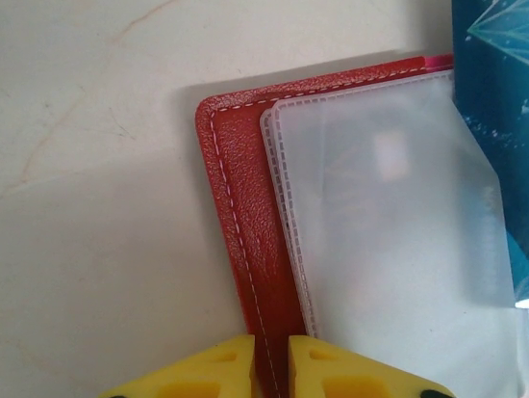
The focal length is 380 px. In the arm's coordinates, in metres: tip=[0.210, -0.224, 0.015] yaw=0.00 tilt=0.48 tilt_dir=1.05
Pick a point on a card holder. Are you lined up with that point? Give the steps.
Card holder: at (248, 232)
Spot straight below the gripper: (274, 354)
Gap right in the picture: about -0.006 m
Gap up in the picture: about 0.030 m
Picture right, in the arm's axes = (cos(yaw), sin(yaw)) = (cos(0.00), sin(0.00)) = (1.000, 0.000)
Picture up, in the arm's axes = (-sin(yaw), cos(yaw)) = (0.000, 1.000)
Move = gap right * picture right + gap up * picture up = -0.006 * (1.000, 0.000) + 0.030 * (0.000, 1.000) = (-0.006, 0.030) m
Goal = tip + move = (0.210, -0.224) + (-0.006, 0.030) = (0.204, -0.194) m
Length of the move = sqrt((-0.006)^2 + 0.030^2) = 0.031 m
Lined up (within 0.02 m)? 0.031 >= 0.02, so no
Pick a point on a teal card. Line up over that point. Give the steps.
Teal card: at (522, 127)
Spot straight below the gripper: (274, 354)
Gap right in the picture: about 0.055 m
Gap up in the picture: about 0.054 m
Picture right, in the arm's axes = (cos(yaw), sin(yaw)) = (cos(0.00), sin(0.00)) = (1.000, 0.000)
Picture up, in the arm's axes = (-sin(yaw), cos(yaw)) = (0.000, 1.000)
Move = gap right * picture right + gap up * picture up = 0.055 * (1.000, 0.000) + 0.054 * (0.000, 1.000) = (0.055, 0.054) m
Goal = tip + move = (0.210, -0.224) + (0.055, 0.054) = (0.265, -0.170) m
Length of the move = sqrt(0.055^2 + 0.054^2) = 0.077 m
Lined up already (within 0.02 m)? 0.077 >= 0.02, so no
